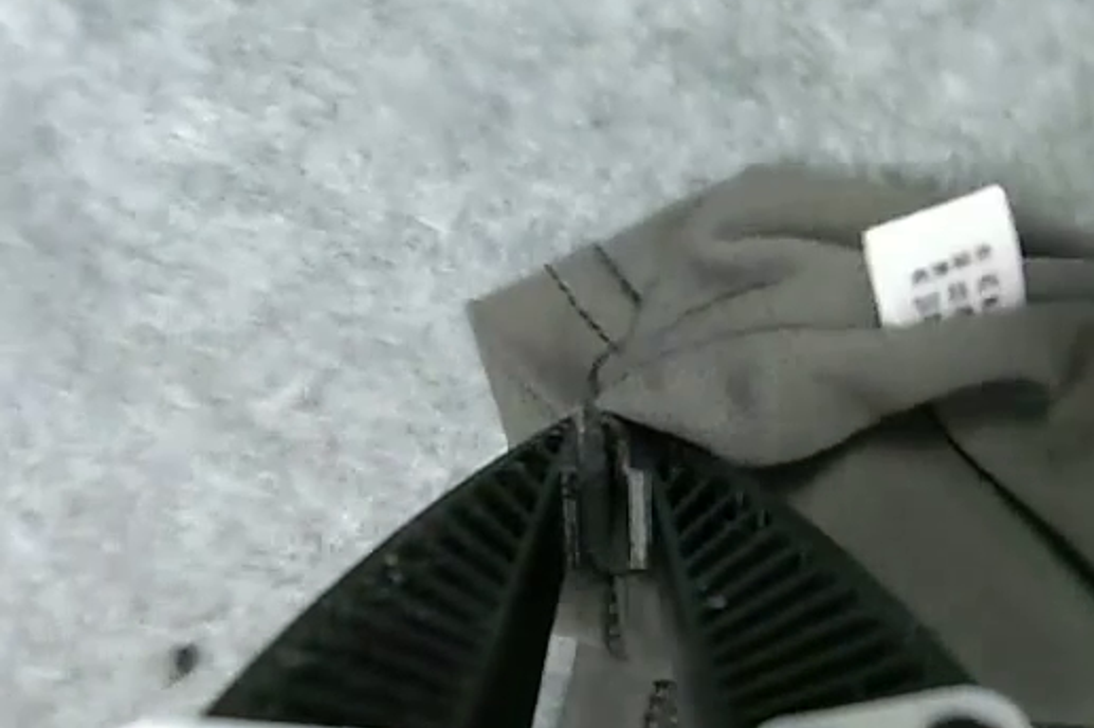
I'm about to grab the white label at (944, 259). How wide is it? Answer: About 0.019 meters.
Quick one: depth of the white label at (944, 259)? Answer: The camera is 0.121 meters from the white label at (944, 259).
